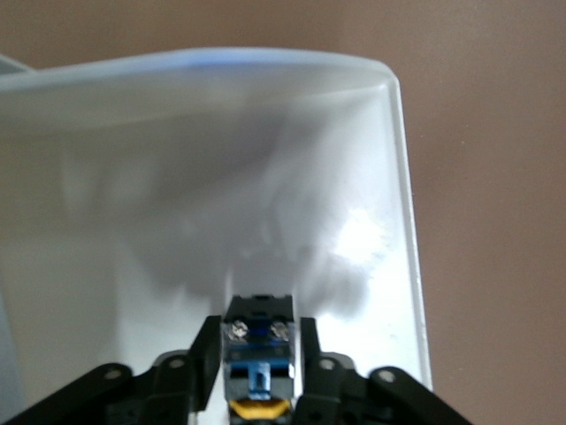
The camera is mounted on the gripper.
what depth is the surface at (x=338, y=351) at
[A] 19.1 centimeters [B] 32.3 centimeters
A
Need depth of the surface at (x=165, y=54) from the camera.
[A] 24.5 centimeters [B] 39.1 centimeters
A
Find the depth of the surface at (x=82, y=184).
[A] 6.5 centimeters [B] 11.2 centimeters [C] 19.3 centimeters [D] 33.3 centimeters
C
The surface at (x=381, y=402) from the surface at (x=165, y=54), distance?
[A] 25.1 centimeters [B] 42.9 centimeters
A
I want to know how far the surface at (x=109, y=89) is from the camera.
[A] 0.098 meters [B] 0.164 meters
B
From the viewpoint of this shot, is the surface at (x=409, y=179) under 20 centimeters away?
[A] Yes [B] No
B
